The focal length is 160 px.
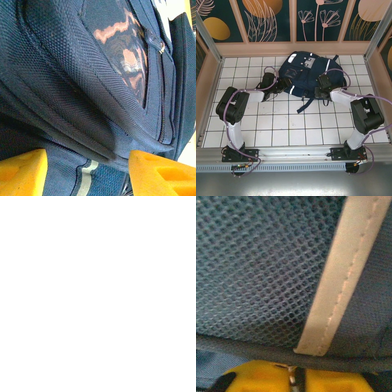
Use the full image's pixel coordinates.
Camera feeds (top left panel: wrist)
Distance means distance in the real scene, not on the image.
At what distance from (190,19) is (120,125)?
23.73 inches

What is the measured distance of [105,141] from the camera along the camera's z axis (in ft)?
0.337

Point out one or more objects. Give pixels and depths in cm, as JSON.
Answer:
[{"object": "bag", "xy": [77, 81], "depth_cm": 8.0}]

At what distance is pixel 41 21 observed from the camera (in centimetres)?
6.4

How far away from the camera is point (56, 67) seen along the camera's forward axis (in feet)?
0.245

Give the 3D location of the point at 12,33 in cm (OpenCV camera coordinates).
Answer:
(-3.4, -2.6, 6.2)

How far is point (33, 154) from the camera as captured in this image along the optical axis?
3.08 inches

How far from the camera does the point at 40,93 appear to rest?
0.237 ft

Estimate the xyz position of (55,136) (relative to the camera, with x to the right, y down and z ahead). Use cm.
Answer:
(-2.3, 2.1, 8.5)

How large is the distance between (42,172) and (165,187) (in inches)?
2.09

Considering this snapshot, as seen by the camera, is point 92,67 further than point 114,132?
No

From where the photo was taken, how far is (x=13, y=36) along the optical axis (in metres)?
0.062

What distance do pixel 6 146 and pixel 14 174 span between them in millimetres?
15

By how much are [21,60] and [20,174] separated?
4.7 cm

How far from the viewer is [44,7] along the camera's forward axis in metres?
0.063

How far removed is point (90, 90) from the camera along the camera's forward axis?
0.278ft

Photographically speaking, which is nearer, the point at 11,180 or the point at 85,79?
the point at 11,180

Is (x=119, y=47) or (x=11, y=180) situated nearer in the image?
(x=11, y=180)
